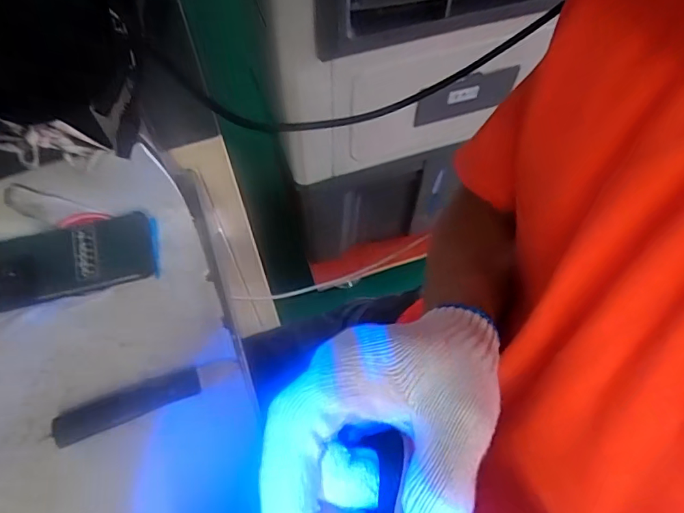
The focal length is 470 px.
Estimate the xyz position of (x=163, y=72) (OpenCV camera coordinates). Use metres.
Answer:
(-0.191, -0.197, 0.500)

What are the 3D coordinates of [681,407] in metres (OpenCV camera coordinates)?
(0.142, 0.063, 0.195)

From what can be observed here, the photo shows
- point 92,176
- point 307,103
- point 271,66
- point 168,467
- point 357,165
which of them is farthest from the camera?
point 271,66

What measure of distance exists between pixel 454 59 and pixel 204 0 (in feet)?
1.41

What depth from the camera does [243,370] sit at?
0.47 m

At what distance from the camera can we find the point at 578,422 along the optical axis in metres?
0.24

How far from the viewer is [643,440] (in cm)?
21.2

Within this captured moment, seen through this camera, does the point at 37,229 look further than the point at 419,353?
Yes

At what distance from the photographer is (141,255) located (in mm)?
513

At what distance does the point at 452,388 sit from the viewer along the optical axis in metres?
0.22

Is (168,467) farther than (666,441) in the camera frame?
Yes

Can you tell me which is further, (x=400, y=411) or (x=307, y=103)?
(x=307, y=103)

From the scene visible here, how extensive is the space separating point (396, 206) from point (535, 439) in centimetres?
89.3

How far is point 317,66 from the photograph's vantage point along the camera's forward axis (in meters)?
0.67

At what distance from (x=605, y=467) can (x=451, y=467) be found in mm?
91

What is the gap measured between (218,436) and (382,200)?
72.7 cm

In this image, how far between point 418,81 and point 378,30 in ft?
0.55

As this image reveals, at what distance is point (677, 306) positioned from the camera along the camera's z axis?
193mm

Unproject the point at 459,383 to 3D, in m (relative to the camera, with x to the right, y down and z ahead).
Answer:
(0.056, 0.061, 0.223)

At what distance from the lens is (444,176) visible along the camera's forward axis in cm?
104.9

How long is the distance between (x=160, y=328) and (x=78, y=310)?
0.282 ft

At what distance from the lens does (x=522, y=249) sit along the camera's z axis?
0.985 ft

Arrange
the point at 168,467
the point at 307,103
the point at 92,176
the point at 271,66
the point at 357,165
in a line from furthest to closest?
the point at 271,66 > the point at 357,165 > the point at 307,103 > the point at 92,176 > the point at 168,467
